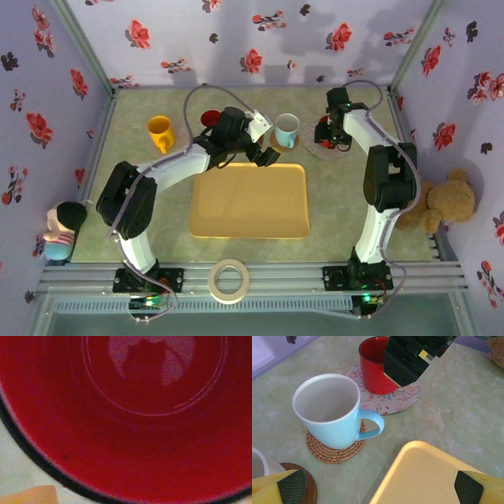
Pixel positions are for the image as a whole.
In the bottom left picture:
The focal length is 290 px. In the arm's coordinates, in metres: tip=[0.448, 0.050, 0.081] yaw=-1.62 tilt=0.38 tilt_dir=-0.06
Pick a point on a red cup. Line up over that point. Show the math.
Red cup: pixel (164, 353)
Spot straight below the gripper: (152, 443)
Error right in the image ≈ 0.007 m
Error up in the image ≈ 0.047 m
Image right, in the arm's axes = (cos(yaw), sin(yaw)) = (cos(-1.62), sin(-1.62)) = (-0.049, -0.999)
Image up, in the arm's axes = (-sin(yaw), cos(yaw)) = (0.999, -0.049)
Move = error right * image right + error up * image up = 0.007 * (-0.049, -0.999) + 0.047 * (0.999, -0.049) = (0.047, -0.009) m
Goal = tip + move = (0.448, 0.050) + (0.047, -0.009) = (0.495, 0.041) m
Distance to move = sqrt(0.047^2 + (-0.009)^2) = 0.048 m
Lined up already (within 0.02 m)? 0.048 >= 0.02, so no
